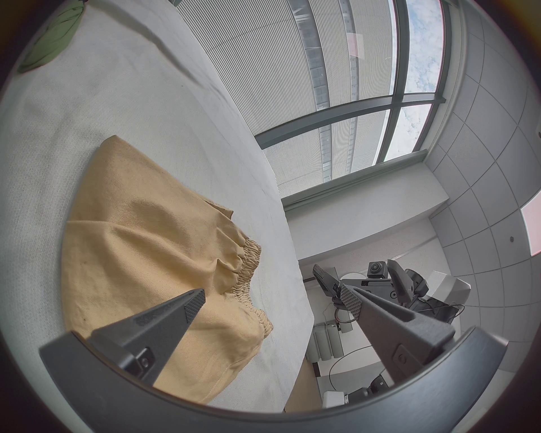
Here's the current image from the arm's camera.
Prompt: closer to camera: the point at (315, 329) or the point at (281, 148)?
[A] the point at (281, 148)
[B] the point at (315, 329)
Response: [A]

Prompt: Estimate the extra distance from the camera to the point at (323, 200) compared with the point at (152, 189).
[A] 3 feet
[B] 4 feet
[C] 6 feet
[D] 2 feet
Response: [C]

Prompt: Quick one: depth of the point at (295, 201)?
[A] 7 feet
[B] 12 feet
[C] 23 feet
Response: [A]

Prompt: How far back from the lens is the point at (354, 172)?
[A] 13 feet
[B] 3 feet
[C] 6 feet
Response: [C]

Prompt: How much is the distance from the point at (295, 201) to the point at (170, 233)?
[A] 21 feet
[B] 12 feet
[C] 6 feet
[D] 4 feet
Response: [C]

Prompt: What's the as-the-crow-flies distance from the point at (323, 200) to the point at (315, 329)?
[A] 9 feet
[B] 6 feet
Response: [B]

